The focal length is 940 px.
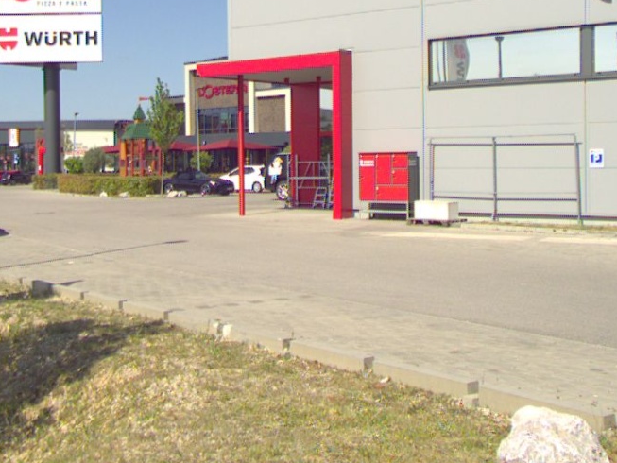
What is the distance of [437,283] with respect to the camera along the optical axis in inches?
515

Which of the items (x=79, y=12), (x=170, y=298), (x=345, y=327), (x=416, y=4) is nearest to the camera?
(x=345, y=327)

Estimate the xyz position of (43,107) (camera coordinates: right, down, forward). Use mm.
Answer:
(-19769, -8894, 67994)

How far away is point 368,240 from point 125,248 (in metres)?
4.91

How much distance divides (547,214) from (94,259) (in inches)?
447

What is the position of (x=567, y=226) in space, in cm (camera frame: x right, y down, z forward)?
(526, -13, 2015)

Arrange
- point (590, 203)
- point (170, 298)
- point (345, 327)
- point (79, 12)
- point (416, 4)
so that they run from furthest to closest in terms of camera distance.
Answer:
point (79, 12)
point (416, 4)
point (590, 203)
point (170, 298)
point (345, 327)

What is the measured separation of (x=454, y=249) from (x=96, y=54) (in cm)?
5509

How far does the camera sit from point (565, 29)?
22.4 metres

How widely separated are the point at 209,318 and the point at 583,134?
14810 millimetres

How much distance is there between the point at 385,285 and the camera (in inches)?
511

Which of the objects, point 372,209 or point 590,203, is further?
point 372,209

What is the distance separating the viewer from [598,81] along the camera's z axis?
22.0 metres

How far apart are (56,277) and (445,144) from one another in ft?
40.6

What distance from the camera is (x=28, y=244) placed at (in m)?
20.4

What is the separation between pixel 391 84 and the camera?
81.0 feet

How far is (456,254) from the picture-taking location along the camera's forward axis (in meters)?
16.3

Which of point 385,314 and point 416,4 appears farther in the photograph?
point 416,4

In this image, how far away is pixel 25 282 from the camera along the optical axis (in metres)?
13.7

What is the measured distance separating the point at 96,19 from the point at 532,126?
50.7 metres

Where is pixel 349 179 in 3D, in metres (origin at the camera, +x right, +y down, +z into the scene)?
(1.05, -1.34, 25.28)

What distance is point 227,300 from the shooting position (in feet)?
39.4

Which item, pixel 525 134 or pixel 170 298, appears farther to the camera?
pixel 525 134
